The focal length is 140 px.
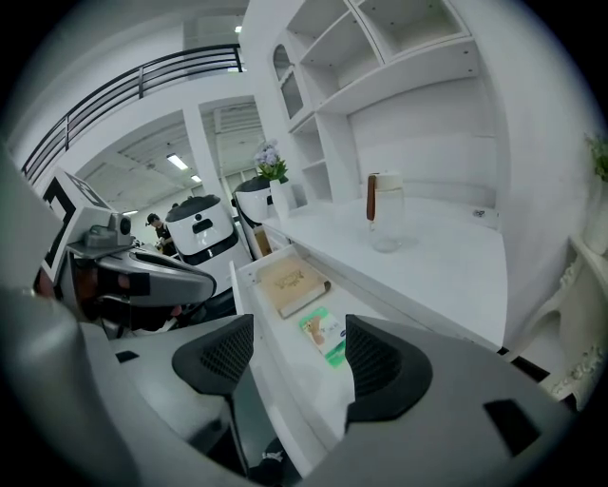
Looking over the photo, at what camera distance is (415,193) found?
1.898ft

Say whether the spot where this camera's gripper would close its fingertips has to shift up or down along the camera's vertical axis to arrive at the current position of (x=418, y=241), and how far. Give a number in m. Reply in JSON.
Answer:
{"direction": "up", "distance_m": 0.060}

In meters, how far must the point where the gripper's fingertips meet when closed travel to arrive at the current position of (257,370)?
0.142

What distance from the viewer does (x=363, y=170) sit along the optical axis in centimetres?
78.7

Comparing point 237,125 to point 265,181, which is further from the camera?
point 237,125

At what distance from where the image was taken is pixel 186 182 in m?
3.838

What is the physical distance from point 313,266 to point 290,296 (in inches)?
7.71

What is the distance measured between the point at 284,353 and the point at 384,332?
0.287m

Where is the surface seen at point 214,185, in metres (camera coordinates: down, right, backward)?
(-0.748, -1.137, -1.601)

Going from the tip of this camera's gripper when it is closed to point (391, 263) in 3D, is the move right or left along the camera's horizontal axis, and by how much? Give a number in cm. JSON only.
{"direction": "right", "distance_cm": 17.8}

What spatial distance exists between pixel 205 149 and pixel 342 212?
1.944 meters

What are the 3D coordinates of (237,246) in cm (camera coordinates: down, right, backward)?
(2.4, -59.9, -126.0)

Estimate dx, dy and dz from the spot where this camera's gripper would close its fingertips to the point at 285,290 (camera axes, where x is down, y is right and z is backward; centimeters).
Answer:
(7.4, -4.1, -27.5)

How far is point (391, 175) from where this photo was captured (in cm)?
21.1

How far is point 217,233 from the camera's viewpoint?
1100 mm

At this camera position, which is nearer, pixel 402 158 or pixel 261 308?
pixel 261 308

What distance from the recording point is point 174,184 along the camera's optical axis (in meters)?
3.603

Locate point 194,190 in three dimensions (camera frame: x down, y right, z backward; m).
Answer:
(-1.828, -3.708, -4.061)

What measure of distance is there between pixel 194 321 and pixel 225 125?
10.909 feet

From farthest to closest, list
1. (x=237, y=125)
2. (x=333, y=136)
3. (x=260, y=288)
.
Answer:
(x=237, y=125)
(x=333, y=136)
(x=260, y=288)

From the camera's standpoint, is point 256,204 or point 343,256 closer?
point 343,256

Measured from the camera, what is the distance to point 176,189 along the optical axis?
3721mm

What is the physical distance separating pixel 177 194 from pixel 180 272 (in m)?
5.802

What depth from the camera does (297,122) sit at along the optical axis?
2.278 feet

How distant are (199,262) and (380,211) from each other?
127.8cm

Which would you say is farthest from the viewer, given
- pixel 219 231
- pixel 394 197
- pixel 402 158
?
pixel 219 231

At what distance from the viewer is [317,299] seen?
382mm
